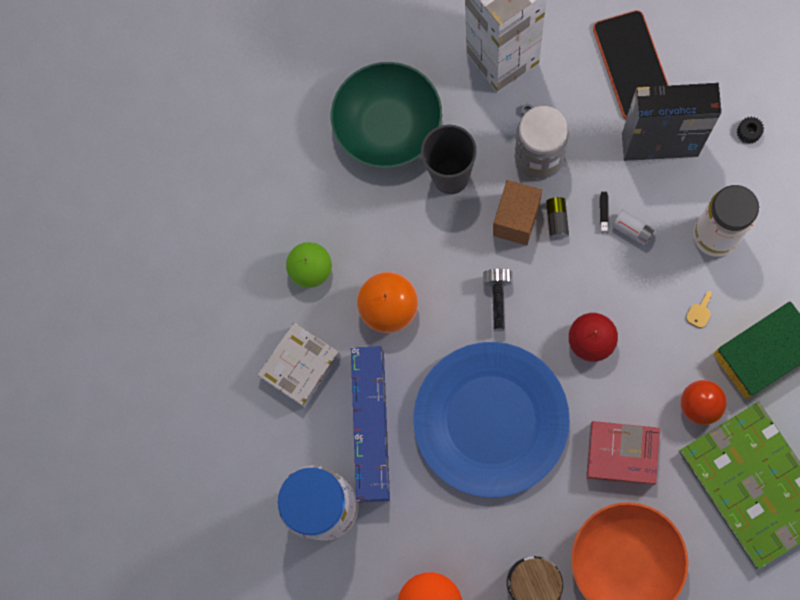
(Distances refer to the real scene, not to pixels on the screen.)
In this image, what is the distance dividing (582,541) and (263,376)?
0.455 metres

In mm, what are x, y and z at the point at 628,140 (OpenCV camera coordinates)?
(296, -207, 1600)

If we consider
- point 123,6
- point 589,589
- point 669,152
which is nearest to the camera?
point 589,589

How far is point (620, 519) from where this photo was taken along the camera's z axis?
154.8 centimetres

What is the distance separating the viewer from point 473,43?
1.636m

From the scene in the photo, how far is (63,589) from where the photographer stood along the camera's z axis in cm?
158.7

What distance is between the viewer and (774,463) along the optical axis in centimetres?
154.4

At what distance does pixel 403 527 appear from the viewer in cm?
157.5

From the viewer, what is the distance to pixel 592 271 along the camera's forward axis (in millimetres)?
1629

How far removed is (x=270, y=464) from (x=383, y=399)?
0.574ft

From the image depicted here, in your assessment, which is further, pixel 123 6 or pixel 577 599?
pixel 123 6

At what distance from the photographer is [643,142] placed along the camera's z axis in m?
1.586

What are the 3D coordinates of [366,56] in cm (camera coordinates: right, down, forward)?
(-4.6, -33.8, 171.3)

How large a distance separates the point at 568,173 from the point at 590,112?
0.092 metres

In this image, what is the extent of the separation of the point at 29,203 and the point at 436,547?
72.5cm

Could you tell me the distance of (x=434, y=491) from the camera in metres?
1.582
